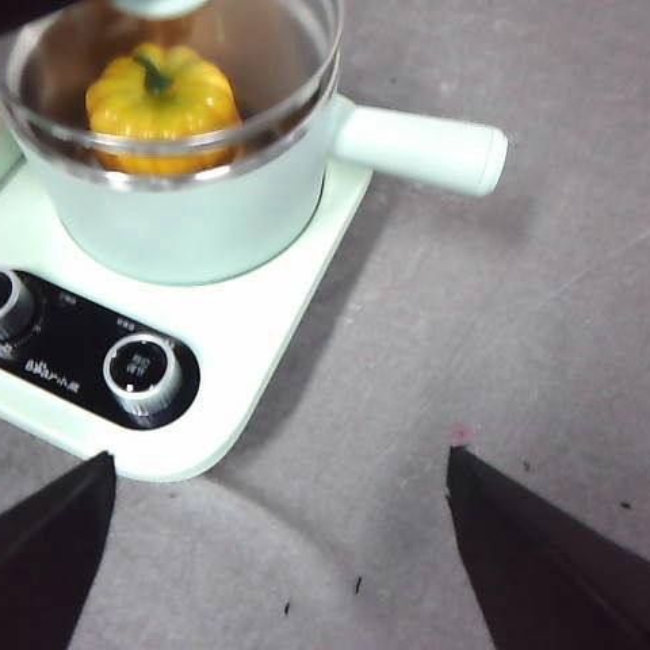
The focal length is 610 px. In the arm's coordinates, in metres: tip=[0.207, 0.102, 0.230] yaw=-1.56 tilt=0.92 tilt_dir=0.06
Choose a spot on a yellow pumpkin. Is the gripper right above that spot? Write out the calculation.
Yellow pumpkin: pixel (160, 109)
Where the gripper would land: (300, 603)
Offset right in the image ≈ -0.067 m
Offset up in the image ≈ 0.215 m
Image right, in the arm's axes = (cos(yaw), sin(yaw)) = (cos(-1.56), sin(-1.56)) = (0.011, -1.000)
Image up, in the arm's axes = (-sin(yaw), cos(yaw)) = (1.000, 0.011)
Move = offset right · image right + offset up · image up = -0.067 · (0.011, -1.000) + 0.215 · (1.000, 0.011) = (0.214, 0.069) m
New position = tip + move = (0.207, 0.102) + (0.214, 0.069) = (0.421, 0.171) m
Distance to move = √(0.214² + 0.069²) = 0.225 m
Lined up (within 0.02 m)? 0.225 ≥ 0.02, so no
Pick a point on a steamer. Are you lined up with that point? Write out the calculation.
Steamer: pixel (202, 218)
Where the gripper would land: (300, 603)
Offset right in the image ≈ -0.040 m
Offset up in the image ≈ 0.141 m
Image right, in the arm's axes = (cos(yaw), sin(yaw)) = (cos(-1.56), sin(-1.56)) = (0.011, -1.000)
Image up, in the arm's axes = (-sin(yaw), cos(yaw)) = (1.000, 0.011)
Move = offset right · image right + offset up · image up = -0.040 · (0.011, -1.000) + 0.141 · (1.000, 0.011) = (0.141, 0.042) m
New position = tip + move = (0.207, 0.102) + (0.141, 0.042) = (0.348, 0.144) m
Distance to move = √(0.141² + 0.042²) = 0.147 m
Lined up (within 0.02 m)? 0.147 ≥ 0.02, so no
